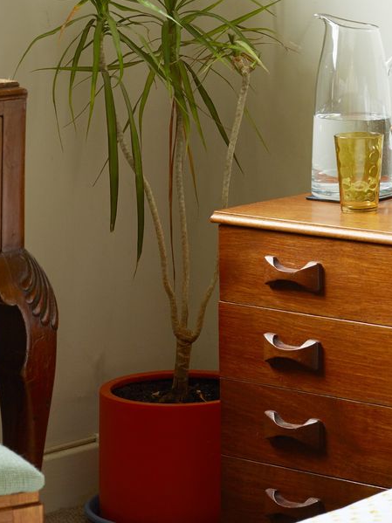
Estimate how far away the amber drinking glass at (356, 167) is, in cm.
392.0
